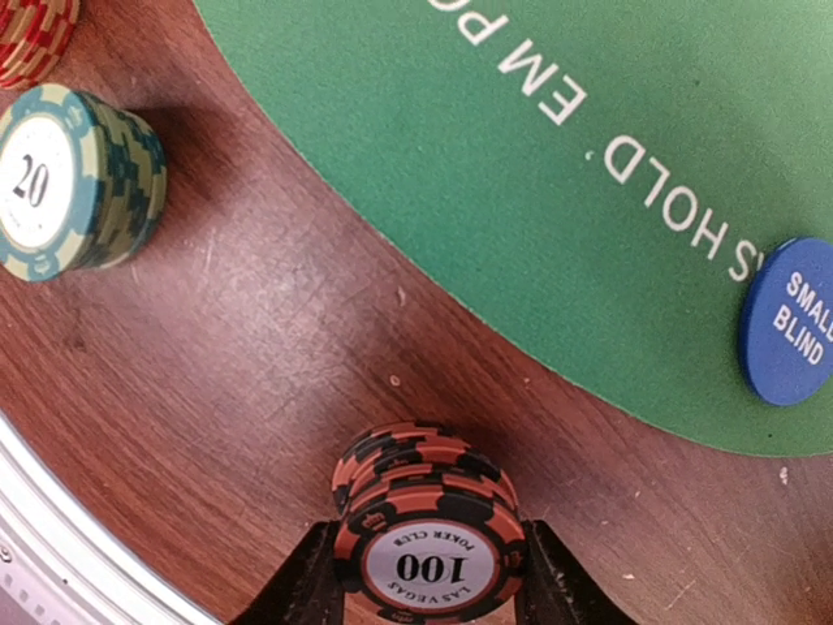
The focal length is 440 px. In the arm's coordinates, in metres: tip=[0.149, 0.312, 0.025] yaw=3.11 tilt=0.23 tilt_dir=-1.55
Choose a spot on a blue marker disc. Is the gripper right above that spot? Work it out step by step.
Blue marker disc: pixel (788, 322)
Where the gripper would land: (430, 546)
Gap right in the image ≈ 0.098 m
Gap up in the image ≈ 0.048 m
Image right, in the arm's axes = (cos(yaw), sin(yaw)) = (cos(3.11), sin(3.11)) = (-1.000, 0.032)
Image up, in the arm's axes = (-sin(yaw), cos(yaw)) = (-0.032, -1.000)
Move = gap right × image right + gap up × image up = 0.098 × (-1.000, 0.032) + 0.048 × (-0.032, -1.000) = (-0.100, -0.045) m
Goal = tip + move = (0.149, 0.312) + (-0.100, -0.045) = (0.049, 0.267) m
Length of the move = √((-0.100)² + (-0.045)²) = 0.110 m
Lined up (within 0.02 m)? 0.110 ≥ 0.02, so no
